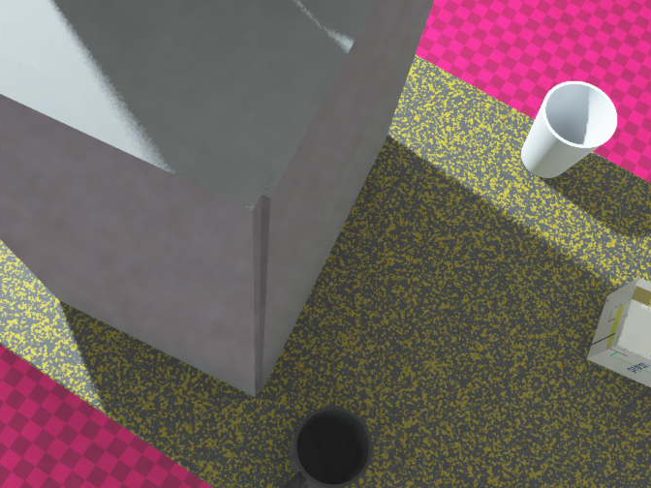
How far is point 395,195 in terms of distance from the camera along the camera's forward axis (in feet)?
2.687

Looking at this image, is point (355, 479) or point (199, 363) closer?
point (355, 479)

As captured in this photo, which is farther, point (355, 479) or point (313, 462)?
point (313, 462)

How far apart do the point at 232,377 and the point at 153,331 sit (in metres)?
0.085

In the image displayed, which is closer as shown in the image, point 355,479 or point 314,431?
point 355,479

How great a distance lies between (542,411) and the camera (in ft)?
2.476

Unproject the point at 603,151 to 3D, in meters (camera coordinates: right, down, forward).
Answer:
(0.649, -0.216, 1.790)

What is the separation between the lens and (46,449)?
4.789ft

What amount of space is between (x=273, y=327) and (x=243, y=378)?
13.5 cm

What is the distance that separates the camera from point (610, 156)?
1.788 meters

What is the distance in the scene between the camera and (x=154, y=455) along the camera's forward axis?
147.5 centimetres

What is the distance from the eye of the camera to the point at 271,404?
0.733 meters

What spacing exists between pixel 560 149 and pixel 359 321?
0.870 ft

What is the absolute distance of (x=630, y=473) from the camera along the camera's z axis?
742 millimetres

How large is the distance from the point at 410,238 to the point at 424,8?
0.300 m

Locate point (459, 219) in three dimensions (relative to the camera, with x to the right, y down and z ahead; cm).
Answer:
(14.4, -2.7, 81.6)

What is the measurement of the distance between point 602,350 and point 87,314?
0.509 metres

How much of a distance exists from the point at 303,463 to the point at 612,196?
1.458 ft

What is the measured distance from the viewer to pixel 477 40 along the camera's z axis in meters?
1.865

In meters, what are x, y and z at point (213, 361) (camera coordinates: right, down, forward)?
(-0.097, 0.102, 0.646)

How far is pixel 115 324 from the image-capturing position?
72.0cm
